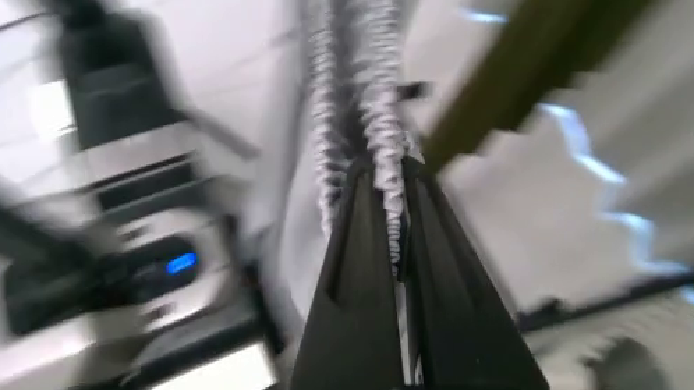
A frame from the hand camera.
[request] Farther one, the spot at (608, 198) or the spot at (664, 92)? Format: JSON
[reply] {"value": "spot at (608, 198)"}
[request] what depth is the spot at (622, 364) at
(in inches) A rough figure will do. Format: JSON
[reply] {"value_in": 35}
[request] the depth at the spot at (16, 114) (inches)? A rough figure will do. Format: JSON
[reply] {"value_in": 45}
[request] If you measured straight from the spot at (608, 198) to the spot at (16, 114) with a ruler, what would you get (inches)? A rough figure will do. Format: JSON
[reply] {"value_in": 64}
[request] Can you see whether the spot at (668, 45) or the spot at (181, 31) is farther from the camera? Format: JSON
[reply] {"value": "spot at (181, 31)"}
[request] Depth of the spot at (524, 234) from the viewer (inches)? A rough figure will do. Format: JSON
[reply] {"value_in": 48}
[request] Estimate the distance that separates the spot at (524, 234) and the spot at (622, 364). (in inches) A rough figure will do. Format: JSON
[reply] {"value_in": 16}
